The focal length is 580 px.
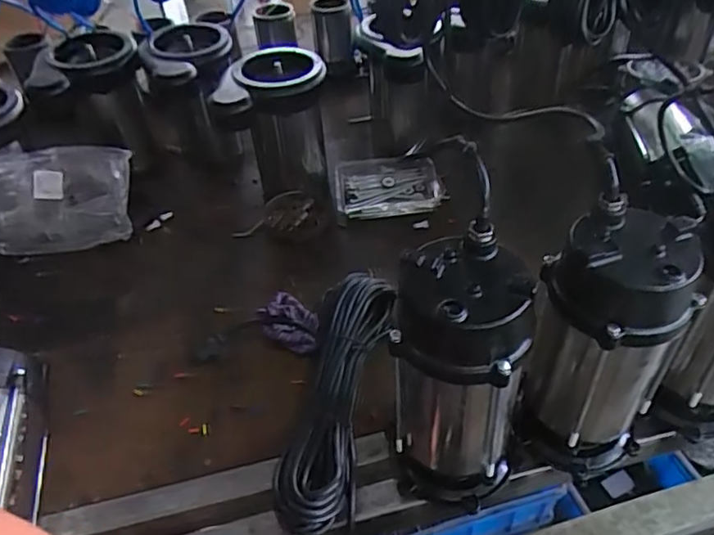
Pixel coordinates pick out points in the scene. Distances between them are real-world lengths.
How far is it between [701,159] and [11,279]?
1089mm

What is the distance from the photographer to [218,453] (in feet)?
2.302

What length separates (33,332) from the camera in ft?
2.911

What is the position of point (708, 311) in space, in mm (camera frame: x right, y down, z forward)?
(372, 46, 597)

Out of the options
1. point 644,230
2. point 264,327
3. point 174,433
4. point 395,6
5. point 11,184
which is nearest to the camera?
point 644,230

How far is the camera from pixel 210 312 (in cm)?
87.4

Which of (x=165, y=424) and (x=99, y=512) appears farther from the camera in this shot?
(x=165, y=424)

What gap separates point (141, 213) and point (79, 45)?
317 millimetres

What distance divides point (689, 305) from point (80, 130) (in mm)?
1057

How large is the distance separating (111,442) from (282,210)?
1.515 ft

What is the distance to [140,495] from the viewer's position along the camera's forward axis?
0.673 metres

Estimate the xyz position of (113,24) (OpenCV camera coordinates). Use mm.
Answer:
(-503, -504, 1229)

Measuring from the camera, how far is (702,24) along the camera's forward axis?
1.221 metres

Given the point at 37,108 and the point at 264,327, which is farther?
the point at 37,108

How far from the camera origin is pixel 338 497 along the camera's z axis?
1.981ft

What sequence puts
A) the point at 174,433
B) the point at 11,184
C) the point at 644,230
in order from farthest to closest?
the point at 11,184 > the point at 174,433 > the point at 644,230

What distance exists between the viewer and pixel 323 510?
59.1 cm

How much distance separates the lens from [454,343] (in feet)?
1.556

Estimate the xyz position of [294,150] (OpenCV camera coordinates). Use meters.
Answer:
(-0.118, -0.221, 1.108)

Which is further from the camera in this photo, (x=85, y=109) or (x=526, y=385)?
(x=85, y=109)

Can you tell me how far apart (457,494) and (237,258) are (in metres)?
0.545

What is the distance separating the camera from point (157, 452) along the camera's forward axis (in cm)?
71.3

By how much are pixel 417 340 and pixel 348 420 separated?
9.01 inches
